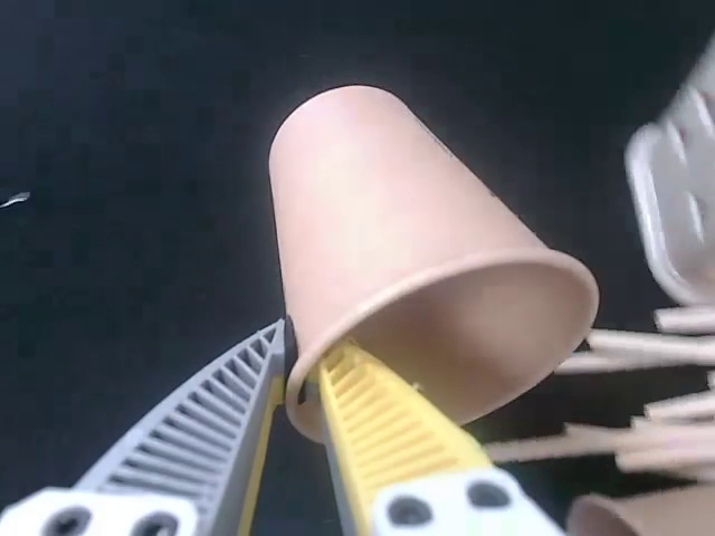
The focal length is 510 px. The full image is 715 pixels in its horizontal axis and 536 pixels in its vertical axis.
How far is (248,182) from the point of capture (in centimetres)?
23.2

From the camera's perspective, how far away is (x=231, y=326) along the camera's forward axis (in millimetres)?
205

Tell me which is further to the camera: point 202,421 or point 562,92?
point 562,92

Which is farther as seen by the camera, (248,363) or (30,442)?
(30,442)

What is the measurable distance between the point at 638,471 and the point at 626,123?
5.69 inches

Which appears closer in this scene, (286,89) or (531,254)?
(531,254)

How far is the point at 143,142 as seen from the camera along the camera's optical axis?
0.806 ft

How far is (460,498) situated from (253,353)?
0.057 meters

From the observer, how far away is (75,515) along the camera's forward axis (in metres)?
0.070

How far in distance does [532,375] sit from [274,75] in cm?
19.2

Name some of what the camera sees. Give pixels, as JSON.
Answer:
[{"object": "plain paper cup", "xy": [413, 290]}]

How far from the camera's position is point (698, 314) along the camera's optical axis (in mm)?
186

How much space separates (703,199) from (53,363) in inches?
9.75

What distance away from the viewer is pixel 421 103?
242 millimetres

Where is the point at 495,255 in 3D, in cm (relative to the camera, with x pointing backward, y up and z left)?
(-10.3, 0.1, -3.1)

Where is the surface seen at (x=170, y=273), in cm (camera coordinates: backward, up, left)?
(-21.6, -0.5, 7.4)

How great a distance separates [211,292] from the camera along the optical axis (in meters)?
0.211

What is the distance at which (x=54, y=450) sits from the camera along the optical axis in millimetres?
193
